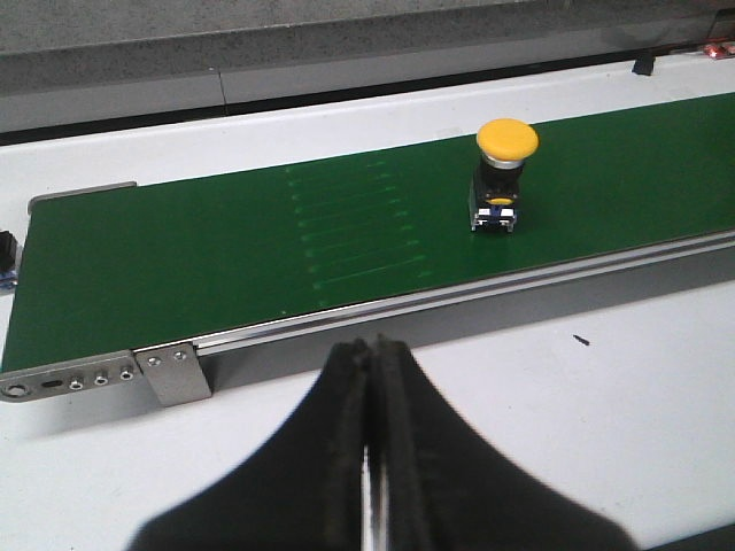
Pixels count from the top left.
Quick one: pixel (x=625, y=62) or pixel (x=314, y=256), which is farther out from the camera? pixel (x=625, y=62)
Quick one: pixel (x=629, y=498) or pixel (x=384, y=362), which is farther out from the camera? pixel (x=629, y=498)
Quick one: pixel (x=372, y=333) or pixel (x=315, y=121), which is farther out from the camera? pixel (x=315, y=121)
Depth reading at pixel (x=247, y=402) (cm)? about 39.2 centimetres
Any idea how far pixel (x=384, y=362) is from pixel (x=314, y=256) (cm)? about 28.6 centimetres
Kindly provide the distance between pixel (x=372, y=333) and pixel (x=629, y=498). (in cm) about 19.8 centimetres
